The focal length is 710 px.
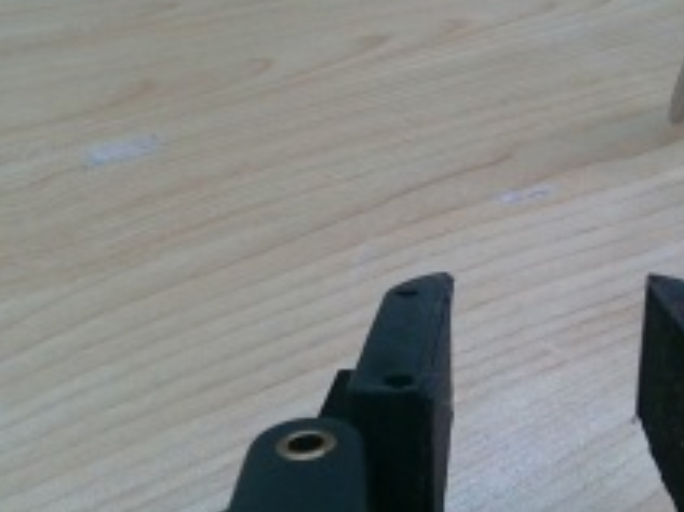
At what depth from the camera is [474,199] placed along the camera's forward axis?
0.212 m

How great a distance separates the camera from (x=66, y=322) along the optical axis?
0.608 ft

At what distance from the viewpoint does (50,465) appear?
0.155 meters

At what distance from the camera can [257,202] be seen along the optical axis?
216 mm

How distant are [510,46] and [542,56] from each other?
0.57 inches

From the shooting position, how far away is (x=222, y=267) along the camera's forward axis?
0.196 meters

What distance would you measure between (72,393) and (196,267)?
0.147 ft

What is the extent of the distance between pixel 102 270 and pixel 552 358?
0.389ft

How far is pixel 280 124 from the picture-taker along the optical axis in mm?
247

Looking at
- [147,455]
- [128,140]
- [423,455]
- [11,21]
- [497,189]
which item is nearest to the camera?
[423,455]

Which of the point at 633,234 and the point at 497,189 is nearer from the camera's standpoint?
the point at 633,234

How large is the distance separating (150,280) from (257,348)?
3.8 centimetres

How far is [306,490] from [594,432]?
10.4cm

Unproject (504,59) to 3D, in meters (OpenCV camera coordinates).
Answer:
(0.064, -0.078, 0.275)

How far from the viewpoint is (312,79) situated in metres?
0.269

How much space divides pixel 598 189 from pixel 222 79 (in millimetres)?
141

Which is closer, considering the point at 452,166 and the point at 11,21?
the point at 452,166

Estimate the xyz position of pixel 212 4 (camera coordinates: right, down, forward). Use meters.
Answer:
(-0.052, -0.105, 0.318)

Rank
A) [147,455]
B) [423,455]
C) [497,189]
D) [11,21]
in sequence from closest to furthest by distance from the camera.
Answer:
[423,455]
[147,455]
[497,189]
[11,21]

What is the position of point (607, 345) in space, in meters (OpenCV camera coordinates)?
(0.066, 0.022, 0.166)

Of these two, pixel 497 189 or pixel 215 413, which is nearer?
pixel 215 413

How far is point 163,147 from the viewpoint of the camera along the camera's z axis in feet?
0.786

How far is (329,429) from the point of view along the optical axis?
72mm
